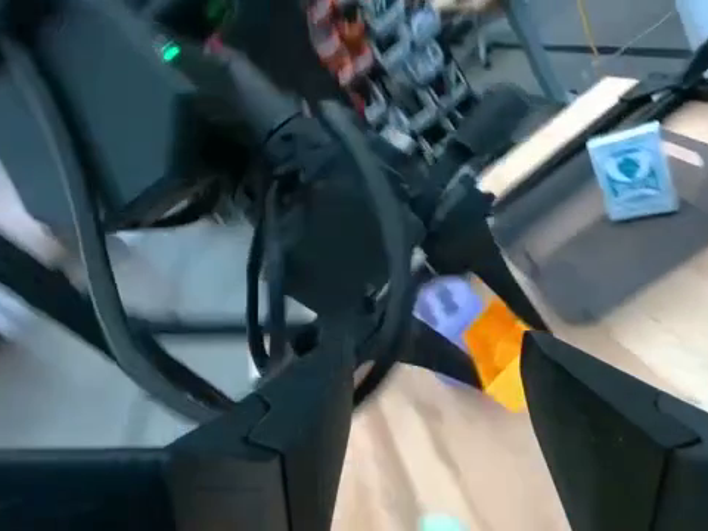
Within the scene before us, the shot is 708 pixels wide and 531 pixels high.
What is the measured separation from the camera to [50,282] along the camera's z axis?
513mm

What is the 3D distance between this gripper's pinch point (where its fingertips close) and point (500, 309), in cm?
15.4

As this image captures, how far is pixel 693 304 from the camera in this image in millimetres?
389

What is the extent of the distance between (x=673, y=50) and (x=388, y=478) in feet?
8.129

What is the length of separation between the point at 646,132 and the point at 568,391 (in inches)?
18.03

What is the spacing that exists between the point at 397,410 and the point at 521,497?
0.590 feet

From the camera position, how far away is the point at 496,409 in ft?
1.475

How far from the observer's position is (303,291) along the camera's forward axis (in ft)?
0.720

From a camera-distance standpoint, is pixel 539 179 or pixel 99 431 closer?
pixel 539 179

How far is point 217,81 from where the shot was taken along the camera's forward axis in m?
0.182

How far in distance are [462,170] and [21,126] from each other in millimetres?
165

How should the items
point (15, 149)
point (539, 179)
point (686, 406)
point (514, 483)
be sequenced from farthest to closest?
point (539, 179) > point (514, 483) > point (15, 149) > point (686, 406)

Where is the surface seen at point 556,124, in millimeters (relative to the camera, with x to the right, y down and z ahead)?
(313, -217, 710)

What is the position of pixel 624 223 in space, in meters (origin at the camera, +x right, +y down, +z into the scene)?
(0.295, -0.046, 0.496)

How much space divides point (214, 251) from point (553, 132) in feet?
11.993

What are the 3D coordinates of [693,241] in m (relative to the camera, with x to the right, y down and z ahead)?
(0.322, -0.023, 0.424)

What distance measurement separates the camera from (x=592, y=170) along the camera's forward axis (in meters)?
0.568

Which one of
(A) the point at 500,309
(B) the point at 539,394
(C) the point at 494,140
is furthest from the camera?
(A) the point at 500,309

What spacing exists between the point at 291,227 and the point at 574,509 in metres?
0.159

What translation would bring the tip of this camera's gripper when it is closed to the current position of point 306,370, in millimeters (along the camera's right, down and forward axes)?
(-27, -1, -24)

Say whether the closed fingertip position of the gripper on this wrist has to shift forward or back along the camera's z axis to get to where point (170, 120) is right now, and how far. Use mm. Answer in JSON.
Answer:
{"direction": "forward", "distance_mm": 36}

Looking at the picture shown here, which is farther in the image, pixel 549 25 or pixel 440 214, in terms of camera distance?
pixel 549 25

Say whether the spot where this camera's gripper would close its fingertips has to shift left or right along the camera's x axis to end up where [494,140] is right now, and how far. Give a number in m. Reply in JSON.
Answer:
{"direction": "right", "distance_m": 0.044}

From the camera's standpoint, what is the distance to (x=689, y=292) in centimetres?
39.8

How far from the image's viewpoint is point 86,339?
1.728ft

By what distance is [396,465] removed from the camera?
482 mm
